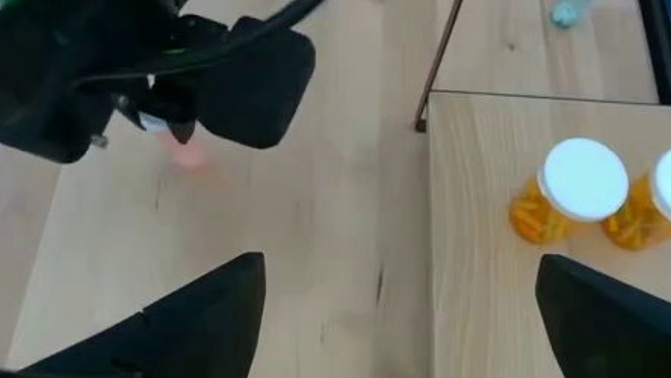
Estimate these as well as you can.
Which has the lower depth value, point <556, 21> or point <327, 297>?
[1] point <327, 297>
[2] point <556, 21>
[1]
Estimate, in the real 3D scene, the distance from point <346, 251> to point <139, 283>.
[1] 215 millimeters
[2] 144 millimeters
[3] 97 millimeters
[2]
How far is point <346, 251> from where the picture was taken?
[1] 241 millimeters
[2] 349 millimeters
[2]
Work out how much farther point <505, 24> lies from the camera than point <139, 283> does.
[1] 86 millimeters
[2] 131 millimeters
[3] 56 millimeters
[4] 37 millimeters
[1]
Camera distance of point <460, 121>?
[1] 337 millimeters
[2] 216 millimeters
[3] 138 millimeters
[1]
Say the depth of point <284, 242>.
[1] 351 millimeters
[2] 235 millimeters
[1]
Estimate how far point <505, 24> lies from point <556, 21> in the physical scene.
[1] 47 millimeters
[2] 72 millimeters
[1]
